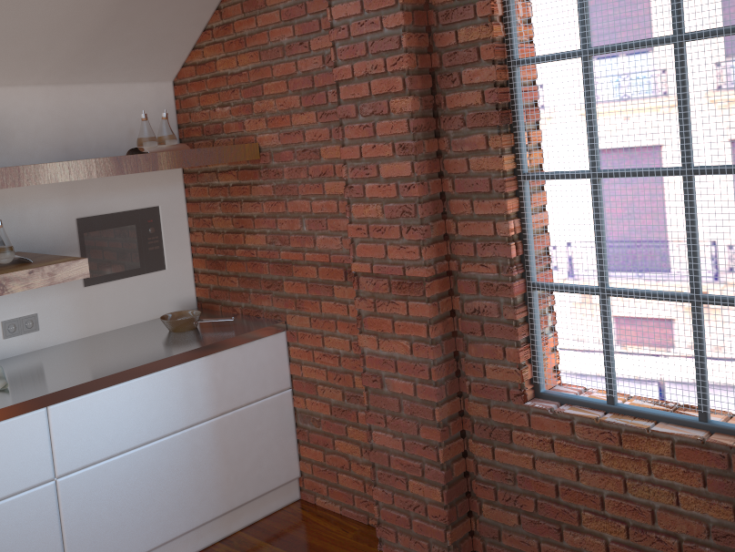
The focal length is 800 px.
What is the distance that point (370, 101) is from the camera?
3002 mm

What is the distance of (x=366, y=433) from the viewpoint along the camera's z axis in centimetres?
356

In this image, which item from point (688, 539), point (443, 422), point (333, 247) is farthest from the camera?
point (333, 247)

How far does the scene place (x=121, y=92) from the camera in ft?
12.7

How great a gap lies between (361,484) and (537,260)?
133 centimetres

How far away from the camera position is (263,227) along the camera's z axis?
3.78m

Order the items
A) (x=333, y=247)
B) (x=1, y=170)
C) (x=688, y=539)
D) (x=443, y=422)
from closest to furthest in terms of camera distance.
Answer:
(x=688, y=539) → (x=1, y=170) → (x=443, y=422) → (x=333, y=247)

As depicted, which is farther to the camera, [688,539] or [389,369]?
[389,369]

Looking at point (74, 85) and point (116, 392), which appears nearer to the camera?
point (116, 392)

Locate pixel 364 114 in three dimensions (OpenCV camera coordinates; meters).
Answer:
(-0.01, -0.62, 3.03)

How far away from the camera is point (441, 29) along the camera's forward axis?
2.87 meters

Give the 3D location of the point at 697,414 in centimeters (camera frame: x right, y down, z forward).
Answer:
(107, 45, 273)

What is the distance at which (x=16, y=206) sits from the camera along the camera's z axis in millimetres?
3532

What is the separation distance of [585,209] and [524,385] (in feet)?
11.6

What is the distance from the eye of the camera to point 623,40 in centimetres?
579

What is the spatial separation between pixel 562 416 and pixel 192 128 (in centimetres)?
231

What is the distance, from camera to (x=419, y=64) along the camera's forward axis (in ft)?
9.43

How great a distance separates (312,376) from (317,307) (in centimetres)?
34

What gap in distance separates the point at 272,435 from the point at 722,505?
6.41ft

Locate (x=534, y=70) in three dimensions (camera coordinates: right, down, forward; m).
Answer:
(0.62, -0.76, 2.92)

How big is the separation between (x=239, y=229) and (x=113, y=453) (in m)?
1.23

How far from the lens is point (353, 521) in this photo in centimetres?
370

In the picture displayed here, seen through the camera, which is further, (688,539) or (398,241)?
(398,241)
